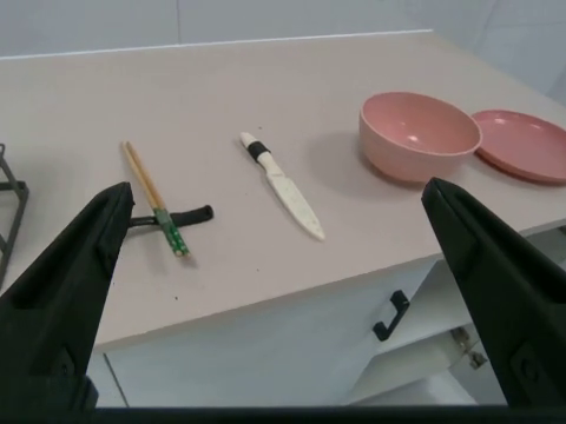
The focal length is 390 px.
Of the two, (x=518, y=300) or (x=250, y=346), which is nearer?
(x=518, y=300)

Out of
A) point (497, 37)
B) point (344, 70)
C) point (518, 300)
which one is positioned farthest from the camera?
point (497, 37)

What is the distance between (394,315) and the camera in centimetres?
55.4

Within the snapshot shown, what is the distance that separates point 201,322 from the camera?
1.087 feet

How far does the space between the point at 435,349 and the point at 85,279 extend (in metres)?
1.110

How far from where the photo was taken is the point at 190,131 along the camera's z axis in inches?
21.73

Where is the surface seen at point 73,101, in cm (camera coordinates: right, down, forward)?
(-32.8, -17.3, 58.1)

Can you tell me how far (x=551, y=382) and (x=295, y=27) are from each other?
2.861 feet

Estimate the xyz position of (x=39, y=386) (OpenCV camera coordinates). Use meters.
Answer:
(-0.042, 0.030, 0.063)

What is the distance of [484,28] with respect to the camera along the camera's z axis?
106.3cm

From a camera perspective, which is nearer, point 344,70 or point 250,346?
point 250,346

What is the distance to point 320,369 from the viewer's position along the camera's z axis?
0.593 meters

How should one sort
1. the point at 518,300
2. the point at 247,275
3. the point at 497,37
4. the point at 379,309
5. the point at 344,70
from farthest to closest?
the point at 497,37 → the point at 344,70 → the point at 379,309 → the point at 247,275 → the point at 518,300

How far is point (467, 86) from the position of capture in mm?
785

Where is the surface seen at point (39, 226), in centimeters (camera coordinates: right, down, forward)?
(-25.4, 1.5, 38.2)

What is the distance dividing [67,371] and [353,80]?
2.448ft

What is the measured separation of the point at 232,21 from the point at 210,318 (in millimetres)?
648

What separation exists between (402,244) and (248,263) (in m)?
0.171

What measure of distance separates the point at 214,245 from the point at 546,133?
1.849ft

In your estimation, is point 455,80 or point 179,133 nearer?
point 179,133

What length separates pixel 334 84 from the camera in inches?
28.46

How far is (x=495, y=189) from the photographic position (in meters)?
0.528

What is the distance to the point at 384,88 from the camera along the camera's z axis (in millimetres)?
727
